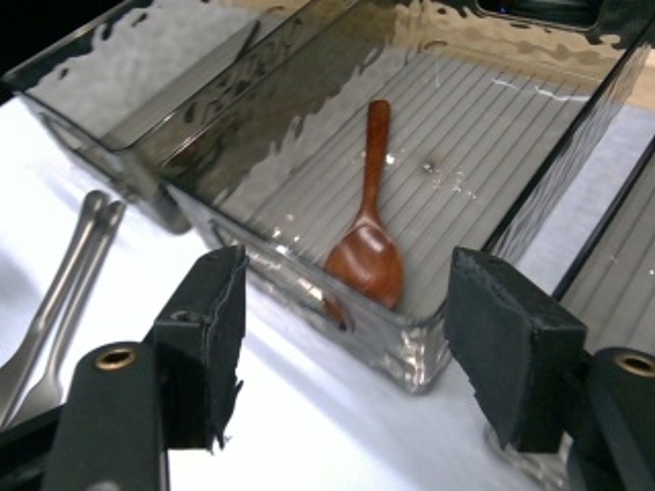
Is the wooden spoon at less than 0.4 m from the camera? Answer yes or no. yes
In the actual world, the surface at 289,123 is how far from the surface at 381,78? 0.101 m
